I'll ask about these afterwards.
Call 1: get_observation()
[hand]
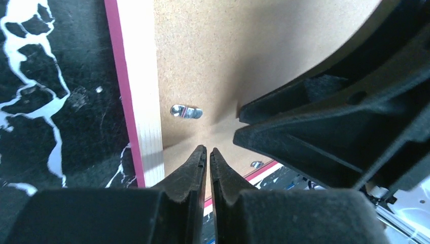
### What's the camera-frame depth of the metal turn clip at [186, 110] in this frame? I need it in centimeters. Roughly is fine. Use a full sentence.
From where the picture was taken, the metal turn clip at [186, 110] is about 14 centimetres away.

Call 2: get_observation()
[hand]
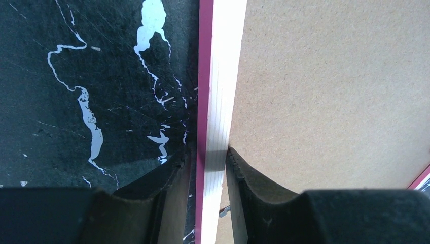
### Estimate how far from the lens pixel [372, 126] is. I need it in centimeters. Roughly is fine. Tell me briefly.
Pixel [372, 126] sits 19 centimetres from the camera.

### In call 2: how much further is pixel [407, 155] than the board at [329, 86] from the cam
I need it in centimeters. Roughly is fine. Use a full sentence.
Along the optical axis, pixel [407, 155] lies beyond the board at [329, 86] by 11 centimetres.

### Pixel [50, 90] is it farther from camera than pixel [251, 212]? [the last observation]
Yes

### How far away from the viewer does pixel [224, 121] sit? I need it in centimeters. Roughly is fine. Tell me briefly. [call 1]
Looking through the camera, pixel [224, 121] is about 17 centimetres away.

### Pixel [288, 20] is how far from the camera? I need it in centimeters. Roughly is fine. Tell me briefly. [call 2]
Along the camera's viewing axis, pixel [288, 20] is 11 centimetres out.

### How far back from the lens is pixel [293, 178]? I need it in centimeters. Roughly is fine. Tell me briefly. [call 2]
The picture puts pixel [293, 178] at a depth of 20 centimetres.

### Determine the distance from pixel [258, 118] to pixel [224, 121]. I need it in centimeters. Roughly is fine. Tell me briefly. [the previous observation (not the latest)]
The distance separating pixel [258, 118] and pixel [224, 121] is roughly 3 centimetres.

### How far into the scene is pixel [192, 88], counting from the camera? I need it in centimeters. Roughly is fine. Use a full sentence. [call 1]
Judging by eye, pixel [192, 88] is 14 centimetres from the camera.

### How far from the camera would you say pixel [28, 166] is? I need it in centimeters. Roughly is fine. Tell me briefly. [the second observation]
Pixel [28, 166] sits 12 centimetres from the camera.

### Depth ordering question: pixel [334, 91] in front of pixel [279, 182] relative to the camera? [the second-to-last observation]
Yes

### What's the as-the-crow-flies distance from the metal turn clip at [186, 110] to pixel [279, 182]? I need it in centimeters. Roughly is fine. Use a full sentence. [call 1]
The metal turn clip at [186, 110] and pixel [279, 182] are 29 centimetres apart.

